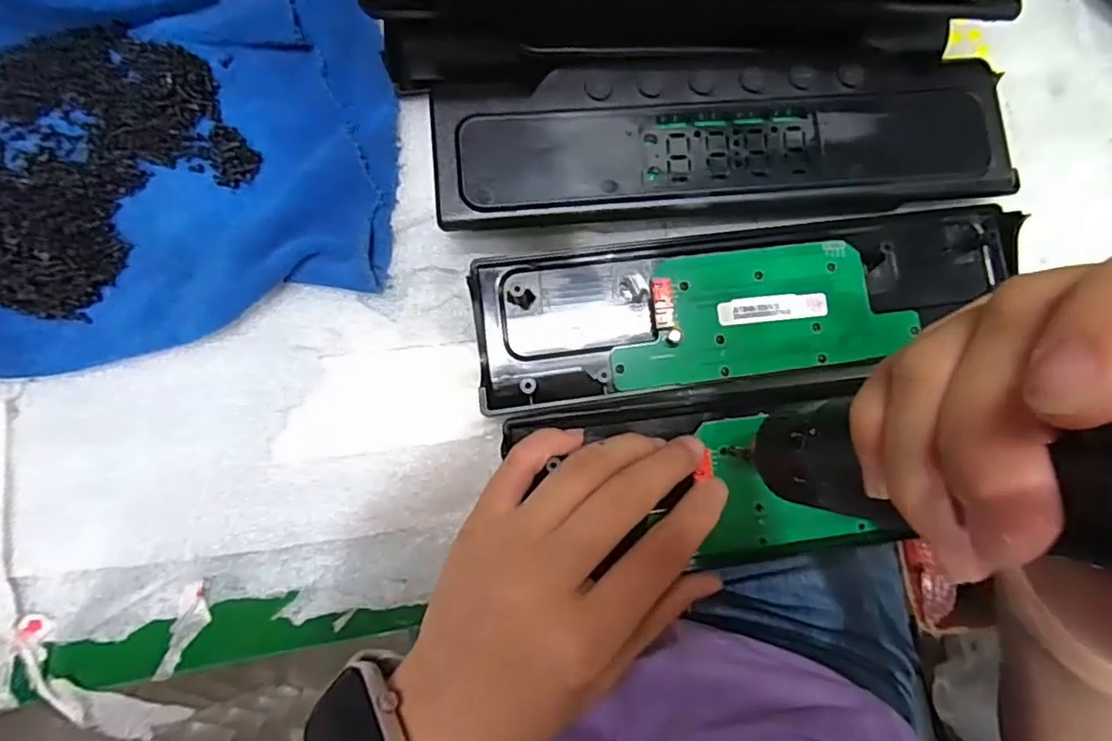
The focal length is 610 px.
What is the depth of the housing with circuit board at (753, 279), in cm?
26.7
